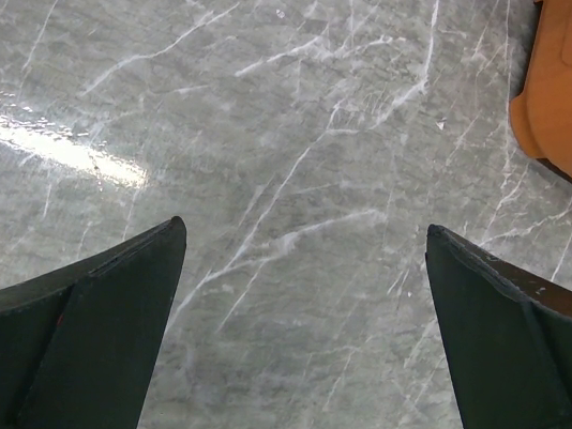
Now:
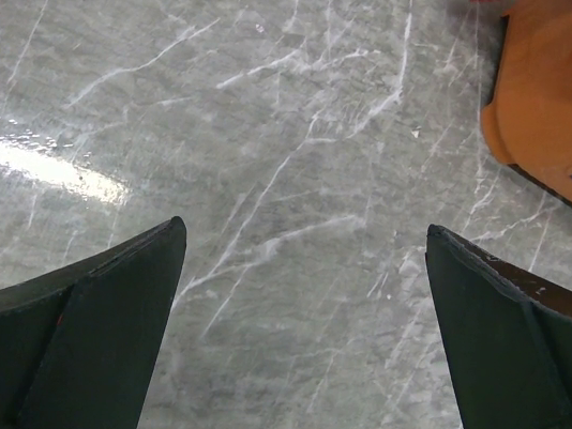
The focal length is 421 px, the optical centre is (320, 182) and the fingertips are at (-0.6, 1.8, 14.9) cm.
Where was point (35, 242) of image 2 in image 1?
[50, 232]
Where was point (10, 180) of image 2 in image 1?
[25, 169]
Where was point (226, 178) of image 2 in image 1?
[244, 169]
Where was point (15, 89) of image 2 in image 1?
[30, 76]
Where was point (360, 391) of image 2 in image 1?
[378, 390]
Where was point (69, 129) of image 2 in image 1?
[84, 118]
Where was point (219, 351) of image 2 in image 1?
[235, 347]
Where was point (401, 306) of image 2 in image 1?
[421, 304]
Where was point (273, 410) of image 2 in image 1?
[289, 407]
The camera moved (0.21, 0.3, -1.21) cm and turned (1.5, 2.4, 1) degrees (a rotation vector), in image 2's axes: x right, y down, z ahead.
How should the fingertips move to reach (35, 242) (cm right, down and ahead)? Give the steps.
Match in image 1: (50, 232)
Lens distortion: small
With the camera's turn undone = (50, 232) rotated by (-1.5, -2.4, -1) degrees = (24, 250)
Disparity in x = 24 - 35 = -11 px
Pixels from centre = 24 - 320 = -296 px
Depth = (focal length × move right - pixels from centre × move ahead) / disparity = (421 × 0.21 - (-296) × (-1.21)) / (-11) = (88.41 - 358.16) / (-11) = -269.75 / (-11) = 24.5 cm
Right of the camera ≈ -16.8 cm
Down from the camera ≈ 3.5 cm
Offset = (right, down, depth) - fingertips = (-16.8, 3.5, 24.5) - (-0.6, 1.8, 14.9) = (-16.2, 1.7, 9.6) cm
Would the fingertips close on that exact spot? no
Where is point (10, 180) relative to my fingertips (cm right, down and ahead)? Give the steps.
Match in image 1: (25, 169)
Lens distortion: small
With the camera's turn undone = (25, 169) rotated by (-1.5, -2.4, -1) degrees = (-2, 185)
Disparity in x = -2 - 10 = -12 px
Pixels from centre = -2 - 320 = -322 px
Depth = (focal length × move right - pixels from centre × move ahead) / disparity = (421 × 0.21 - (-322) × (-1.21)) / (-12) = (88.41 - 389.62) / (-12) = -301.21 / (-12) = 25.1 cm
Right of the camera ≈ -18.8 cm
Down from the camera ≈ -0.1 cm
Offset = (right, down, depth) - fingertips = (-18.8, -0.1, 25.1) - (-0.6, 1.8, 14.9) = (-18.2, -1.9, 10.2) cm
Would the fingertips close on that exact spot? no
